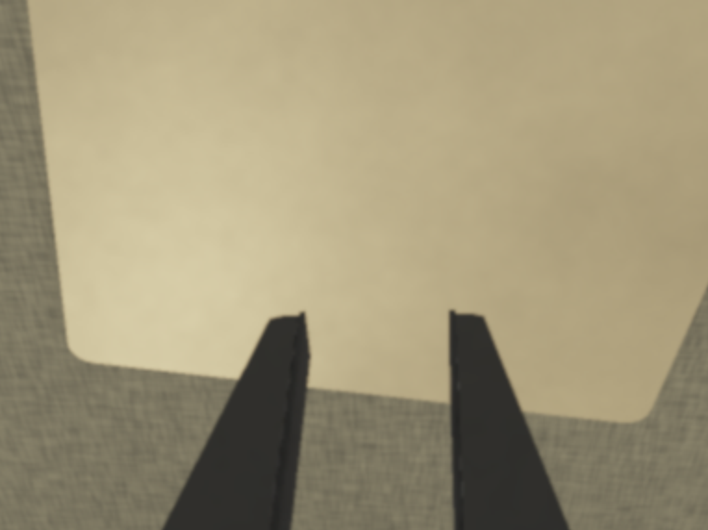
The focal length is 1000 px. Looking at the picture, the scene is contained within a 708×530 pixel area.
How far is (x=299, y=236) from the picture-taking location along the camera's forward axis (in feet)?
1.384

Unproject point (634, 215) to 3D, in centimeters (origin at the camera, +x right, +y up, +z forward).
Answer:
(11.4, 2.0, 40.0)

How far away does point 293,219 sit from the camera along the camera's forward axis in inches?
16.38

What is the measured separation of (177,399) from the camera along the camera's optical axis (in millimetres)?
504

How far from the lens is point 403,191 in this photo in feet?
1.317

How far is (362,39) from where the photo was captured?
357 mm

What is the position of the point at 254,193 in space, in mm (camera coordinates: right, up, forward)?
(-40, 29, 408)

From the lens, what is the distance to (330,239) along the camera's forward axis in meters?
0.422

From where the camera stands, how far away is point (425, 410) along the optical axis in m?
0.496

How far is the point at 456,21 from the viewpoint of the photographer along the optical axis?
1.142 feet

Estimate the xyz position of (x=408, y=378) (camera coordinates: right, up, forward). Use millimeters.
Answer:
(26, -54, 477)

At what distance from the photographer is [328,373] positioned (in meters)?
0.479
